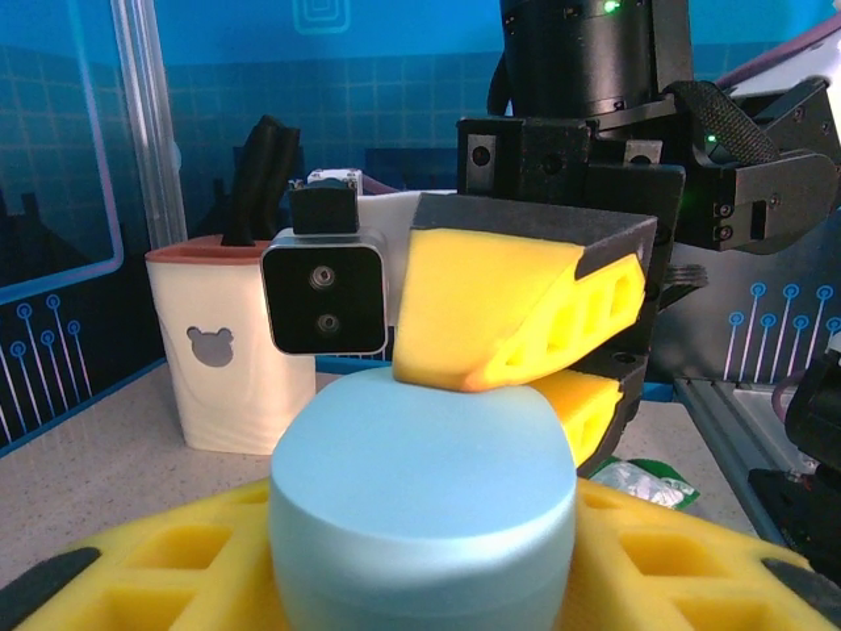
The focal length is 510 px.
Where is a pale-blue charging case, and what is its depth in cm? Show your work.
Position in the image: (422, 505)
Edges: (270, 499), (573, 499)
Apparent span = 573 - 270 = 303 px
Actual span ~ 3.6 cm
Depth = focal length * actual span / apparent span = 510 * 3.6 / 303 = 6.1 cm
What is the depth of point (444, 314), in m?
0.092
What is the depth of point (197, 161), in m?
0.729
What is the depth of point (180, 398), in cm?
50.9
